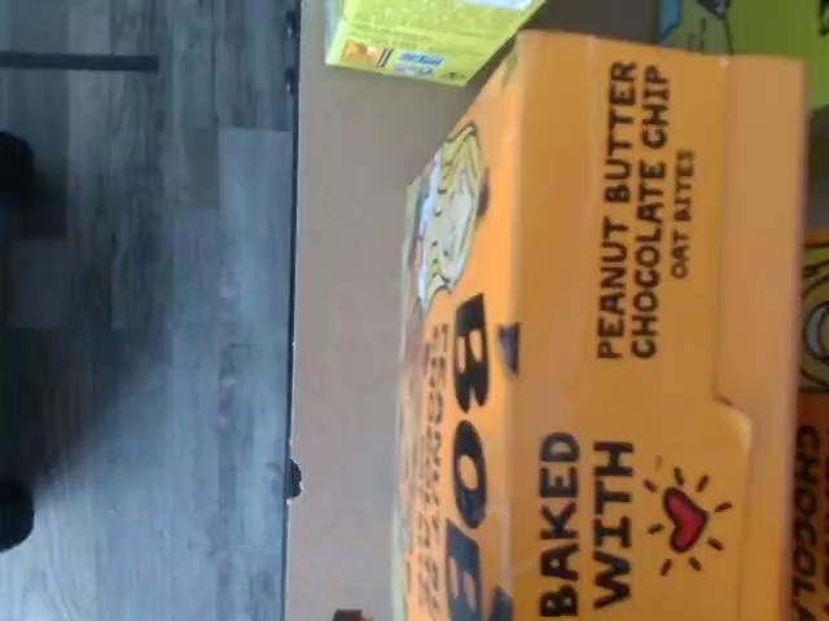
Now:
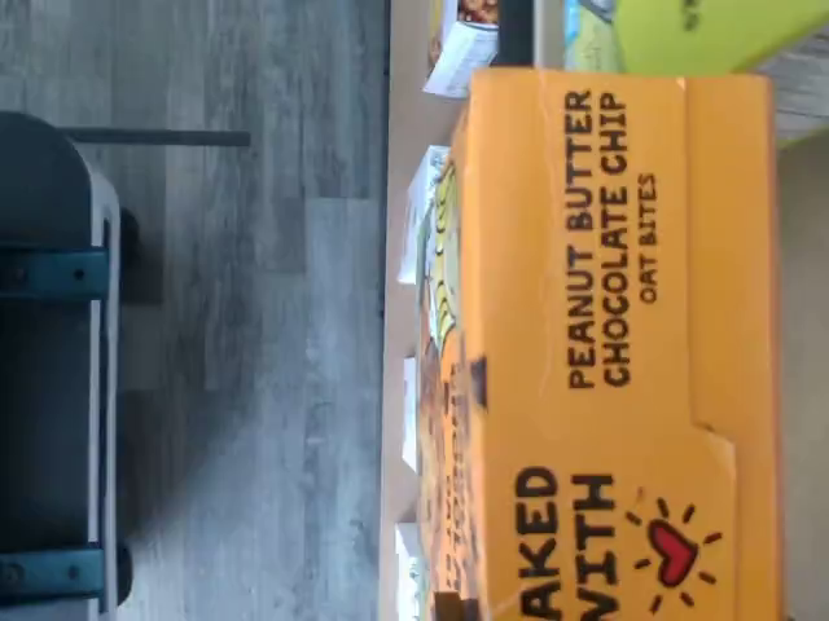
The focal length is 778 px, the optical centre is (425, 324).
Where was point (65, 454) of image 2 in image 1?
out of view
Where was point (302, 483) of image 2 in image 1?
[216, 425]
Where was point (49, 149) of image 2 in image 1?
out of view
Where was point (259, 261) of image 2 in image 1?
[169, 195]
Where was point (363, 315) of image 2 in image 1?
[280, 253]
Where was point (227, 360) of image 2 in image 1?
[136, 298]
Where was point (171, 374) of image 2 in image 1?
[77, 312]
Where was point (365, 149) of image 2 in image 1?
[283, 77]
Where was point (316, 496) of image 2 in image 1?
[231, 438]
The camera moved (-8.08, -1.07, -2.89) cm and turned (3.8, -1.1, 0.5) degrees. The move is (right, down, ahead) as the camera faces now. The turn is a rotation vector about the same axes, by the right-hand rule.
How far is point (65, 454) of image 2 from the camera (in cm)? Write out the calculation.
Same point in image 1: out of view, so can't triangulate
Depth ≈ 63.5 cm
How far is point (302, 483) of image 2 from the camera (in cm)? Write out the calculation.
Same point in image 1: (216, 425)
Lens distortion: small
Corrected for the turn = (216, 425) rotated by (-3.8, 1.1, -0.5) degrees = (231, 479)
Disparity in x = 231 - 302 = -71 px
Pixels from centre = 231 - 425 = -194 px
Depth = (focal length * move right - pixels from centre * move ahead) / disparity = (778 * (-8.08) - (-194) * (-2.89)) / (-71) = (-6286.24 - 560.66) / (-71) = -6846.9 / (-71) = 96.4 cm
